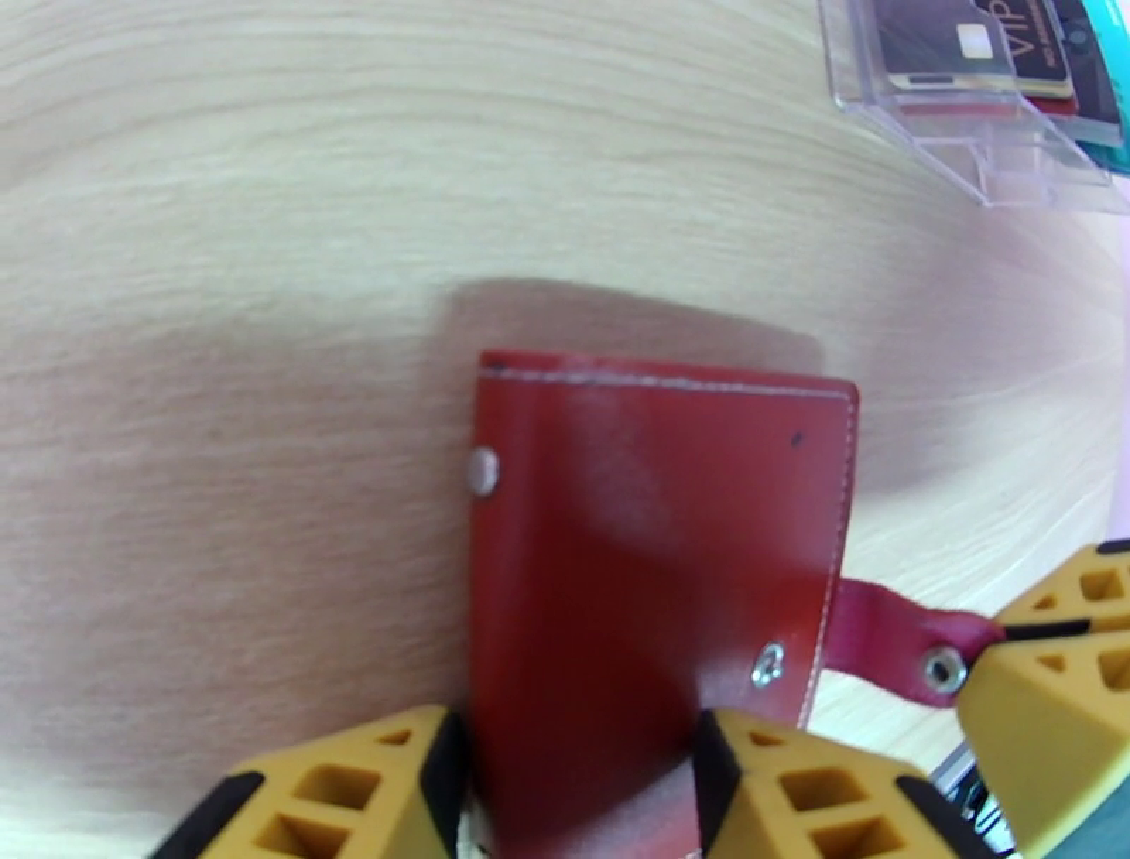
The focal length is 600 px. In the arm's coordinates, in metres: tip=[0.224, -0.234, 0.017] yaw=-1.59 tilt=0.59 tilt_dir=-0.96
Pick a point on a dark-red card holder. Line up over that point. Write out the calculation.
Dark-red card holder: at (649, 538)
Where the gripper would land: (582, 731)
Gap right in the picture ≈ 0.006 m
Gap up in the picture ≈ 0.036 m
Picture right, in the arm's axes = (cos(yaw), sin(yaw)) = (cos(-1.59), sin(-1.59)) = (-0.019, -1.000)
Picture up, in the arm's axes = (-sin(yaw), cos(yaw)) = (1.000, -0.019)
Move = gap right * picture right + gap up * picture up = 0.006 * (-0.019, -1.000) + 0.036 * (1.000, -0.019) = (0.036, -0.007) m
New position = tip + move = (0.224, -0.234) + (0.036, -0.007) = (0.260, -0.241) m
Length of the move = sqrt(0.036^2 + (-0.007)^2) = 0.037 m
Lined up to begin with (within 0.02 m)? 0.037 >= 0.02, so no
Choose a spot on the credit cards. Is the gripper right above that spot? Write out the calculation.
Credit cards: at (989, 44)
Where the gripper would land: (582, 731)
Gap right in the picture ≈ 0.098 m
Gap up in the picture ≈ 0.146 m
Picture right, in the arm's axes = (cos(yaw), sin(yaw)) = (cos(-1.59), sin(-1.59)) = (-0.019, -1.000)
Picture up, in the arm's axes = (-sin(yaw), cos(yaw)) = (1.000, -0.019)
Move = gap right * picture right + gap up * picture up = 0.098 * (-0.019, -1.000) + 0.146 * (1.000, -0.019) = (0.144, -0.101) m
New position = tip + move = (0.224, -0.234) + (0.144, -0.101) = (0.368, -0.335) m
Length of the move = sqrt(0.144^2 + (-0.101)^2) = 0.176 m
Lined up (within 0.02 m)? 0.176 >= 0.02, so no
